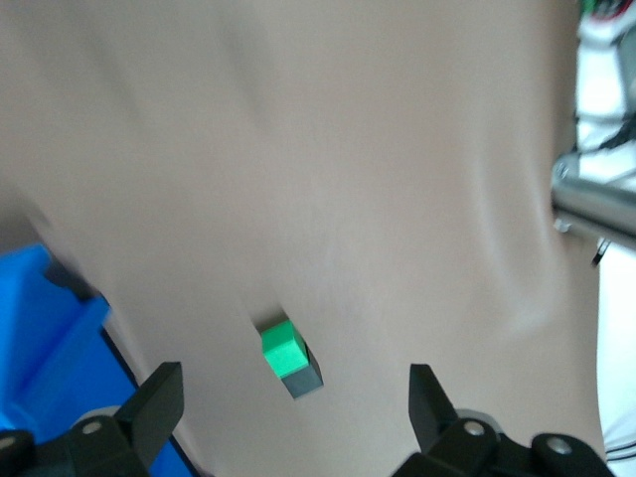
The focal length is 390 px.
Q: would 10 inches of forward travel leave the gripper short of the green cube near (283,343)
Return a boolean.
A: False
Q: Estimate how far the green cube near (283,343) sits to the left or right of the gripper tips. In inches, please.
A: 1.0 inches to the left
